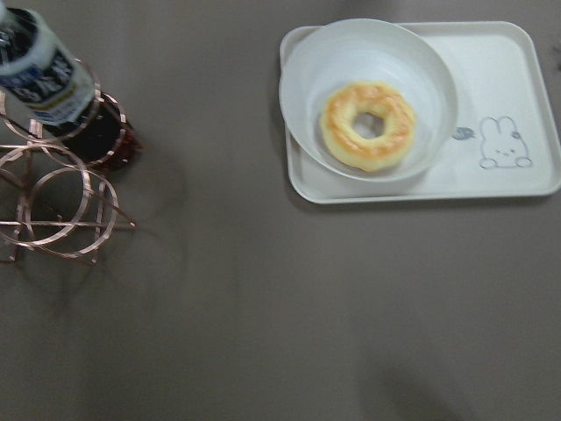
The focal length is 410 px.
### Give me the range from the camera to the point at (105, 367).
The depth is 405 millimeters.

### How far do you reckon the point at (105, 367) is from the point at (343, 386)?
My estimate is 236 millimeters.

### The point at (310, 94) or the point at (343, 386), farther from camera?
The point at (310, 94) lies farther out.

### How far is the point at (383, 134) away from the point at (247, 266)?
Straight line: 204 millimeters.

